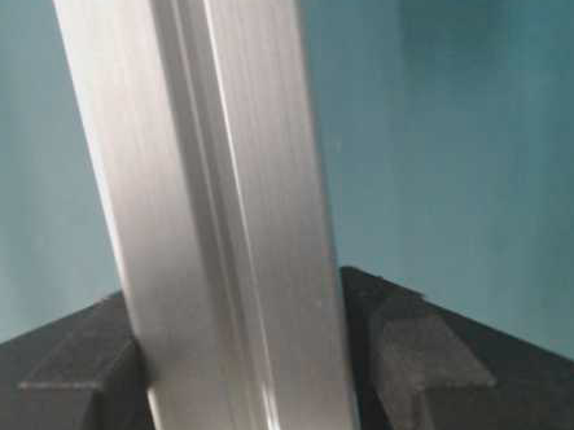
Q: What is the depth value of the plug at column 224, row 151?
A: Can't see any plug.
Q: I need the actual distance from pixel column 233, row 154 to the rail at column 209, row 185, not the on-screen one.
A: 0.005 m.
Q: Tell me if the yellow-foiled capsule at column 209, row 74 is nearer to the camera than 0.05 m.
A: Not in this picture.
